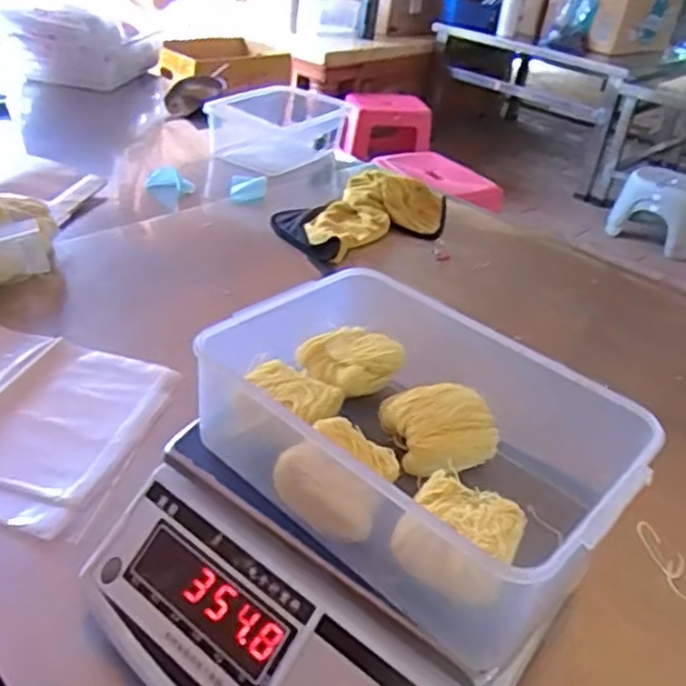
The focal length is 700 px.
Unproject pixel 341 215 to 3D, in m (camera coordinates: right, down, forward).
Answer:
(-0.004, -0.208, 1.123)

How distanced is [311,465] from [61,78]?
131.6 centimetres

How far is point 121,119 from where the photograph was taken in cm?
153.9

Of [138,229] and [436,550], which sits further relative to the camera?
[138,229]

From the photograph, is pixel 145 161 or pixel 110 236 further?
pixel 145 161

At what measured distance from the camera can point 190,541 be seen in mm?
488

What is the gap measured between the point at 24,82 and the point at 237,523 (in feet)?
4.441

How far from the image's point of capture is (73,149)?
1547mm

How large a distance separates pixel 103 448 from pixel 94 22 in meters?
1.013

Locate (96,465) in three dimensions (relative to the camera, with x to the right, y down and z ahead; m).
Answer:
(-0.218, 0.108, 0.620)

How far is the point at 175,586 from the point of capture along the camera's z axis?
48.0cm

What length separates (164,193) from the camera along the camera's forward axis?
1.131m

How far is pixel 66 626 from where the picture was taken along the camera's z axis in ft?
1.666

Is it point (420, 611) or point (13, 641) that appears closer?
point (420, 611)

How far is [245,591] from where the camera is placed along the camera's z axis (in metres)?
0.463

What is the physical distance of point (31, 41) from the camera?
1.363 m

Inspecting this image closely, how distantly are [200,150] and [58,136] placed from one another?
0.321 meters

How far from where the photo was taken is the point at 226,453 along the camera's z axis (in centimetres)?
50.5

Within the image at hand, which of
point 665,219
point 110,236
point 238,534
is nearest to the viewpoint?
point 238,534

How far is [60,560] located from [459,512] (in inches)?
12.56

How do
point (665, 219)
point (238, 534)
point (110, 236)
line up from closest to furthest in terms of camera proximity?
point (238, 534) → point (110, 236) → point (665, 219)

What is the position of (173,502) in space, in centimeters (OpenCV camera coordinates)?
(-12.1, 11.3, 50.2)

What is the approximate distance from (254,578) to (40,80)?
1358 mm
